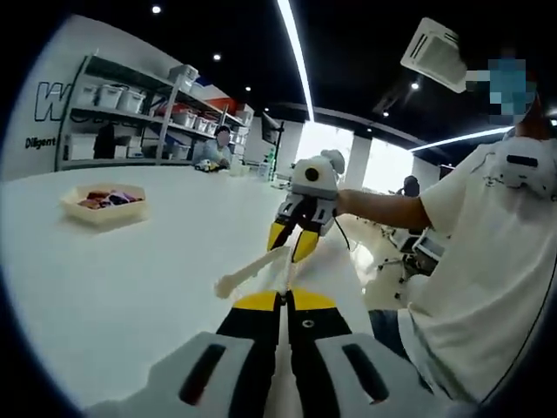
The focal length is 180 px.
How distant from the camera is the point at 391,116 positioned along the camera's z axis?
3668 mm

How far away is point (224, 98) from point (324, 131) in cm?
323.1

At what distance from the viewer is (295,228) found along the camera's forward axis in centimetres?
44.4

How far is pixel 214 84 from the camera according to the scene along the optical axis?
11.010 ft

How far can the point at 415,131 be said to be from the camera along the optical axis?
3.809 metres

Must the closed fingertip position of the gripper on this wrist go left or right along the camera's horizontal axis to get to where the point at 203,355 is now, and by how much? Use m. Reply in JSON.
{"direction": "left", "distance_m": 0.026}

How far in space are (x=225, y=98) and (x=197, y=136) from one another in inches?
62.75

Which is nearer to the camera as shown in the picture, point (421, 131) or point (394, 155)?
point (421, 131)

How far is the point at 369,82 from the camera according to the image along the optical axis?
2.655 m

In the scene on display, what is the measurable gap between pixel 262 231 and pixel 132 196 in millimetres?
329

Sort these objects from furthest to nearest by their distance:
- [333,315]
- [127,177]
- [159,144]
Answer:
[159,144], [127,177], [333,315]

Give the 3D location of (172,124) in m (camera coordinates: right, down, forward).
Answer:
(-1.566, -1.220, 2.083)

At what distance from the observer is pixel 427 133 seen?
140.43 inches

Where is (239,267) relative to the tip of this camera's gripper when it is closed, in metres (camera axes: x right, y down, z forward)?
(-0.053, 0.026, 0.105)

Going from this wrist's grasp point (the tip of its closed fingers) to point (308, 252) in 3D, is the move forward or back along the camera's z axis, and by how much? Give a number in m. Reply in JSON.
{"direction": "forward", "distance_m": 0.111}

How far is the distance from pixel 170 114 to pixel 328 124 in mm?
4838

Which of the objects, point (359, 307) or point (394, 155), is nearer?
point (359, 307)

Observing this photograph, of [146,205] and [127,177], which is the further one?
[127,177]

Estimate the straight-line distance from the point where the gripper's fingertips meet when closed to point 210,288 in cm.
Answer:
9.5

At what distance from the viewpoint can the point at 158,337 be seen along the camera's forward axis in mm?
91

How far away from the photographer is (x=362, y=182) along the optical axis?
531.7cm

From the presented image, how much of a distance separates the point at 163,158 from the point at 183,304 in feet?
9.274

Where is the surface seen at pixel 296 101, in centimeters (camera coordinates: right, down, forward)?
(40.5, -308.9, 460.9)

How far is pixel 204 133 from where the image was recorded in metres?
2.919

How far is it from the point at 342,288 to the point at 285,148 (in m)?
5.907

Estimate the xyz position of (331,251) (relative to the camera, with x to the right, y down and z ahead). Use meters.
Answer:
(0.098, 0.083, 0.352)

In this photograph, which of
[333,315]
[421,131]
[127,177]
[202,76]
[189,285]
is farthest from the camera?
[421,131]
